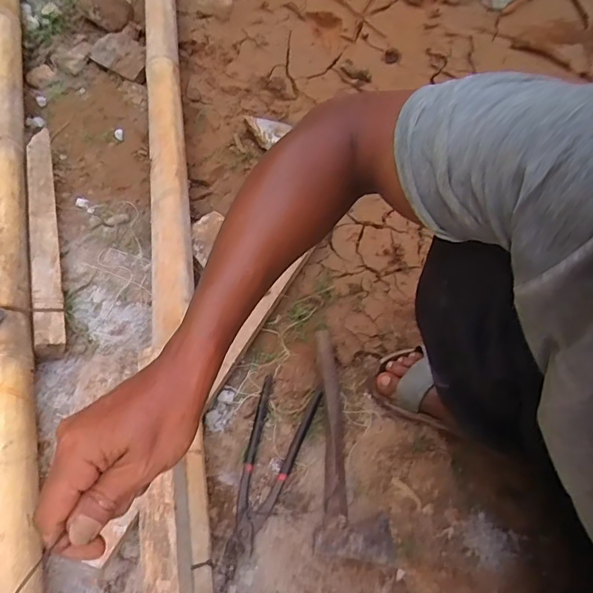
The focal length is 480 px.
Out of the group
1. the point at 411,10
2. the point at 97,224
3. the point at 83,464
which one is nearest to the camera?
the point at 83,464

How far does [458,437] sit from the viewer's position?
636mm

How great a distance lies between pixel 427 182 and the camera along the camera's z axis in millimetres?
291

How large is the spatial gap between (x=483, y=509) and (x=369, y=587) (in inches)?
6.59

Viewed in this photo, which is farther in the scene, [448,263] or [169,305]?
[169,305]

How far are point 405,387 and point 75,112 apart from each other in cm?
77.8

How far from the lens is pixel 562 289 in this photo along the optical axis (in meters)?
0.240

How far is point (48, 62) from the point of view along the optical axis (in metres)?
0.970

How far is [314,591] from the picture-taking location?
0.564 metres

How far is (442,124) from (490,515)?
50.1 cm

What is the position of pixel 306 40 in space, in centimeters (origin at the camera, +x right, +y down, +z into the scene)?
(2.3, -57.5, 109.0)

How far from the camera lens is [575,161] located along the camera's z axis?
0.718ft

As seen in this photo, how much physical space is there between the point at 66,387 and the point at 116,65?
0.663 meters

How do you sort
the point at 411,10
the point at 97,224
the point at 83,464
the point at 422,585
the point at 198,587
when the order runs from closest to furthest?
1. the point at 83,464
2. the point at 198,587
3. the point at 422,585
4. the point at 97,224
5. the point at 411,10

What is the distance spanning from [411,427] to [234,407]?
0.237 metres

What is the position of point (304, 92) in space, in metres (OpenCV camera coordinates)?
(0.016, -0.426, 1.015)

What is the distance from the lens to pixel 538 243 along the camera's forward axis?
241 mm

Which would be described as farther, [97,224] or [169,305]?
[97,224]

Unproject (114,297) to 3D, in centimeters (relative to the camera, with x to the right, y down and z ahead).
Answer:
(-27.2, 0.2, 72.4)

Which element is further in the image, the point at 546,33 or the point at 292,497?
the point at 546,33

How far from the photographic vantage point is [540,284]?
0.811ft

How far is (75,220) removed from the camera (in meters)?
0.794

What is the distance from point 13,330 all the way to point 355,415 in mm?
450
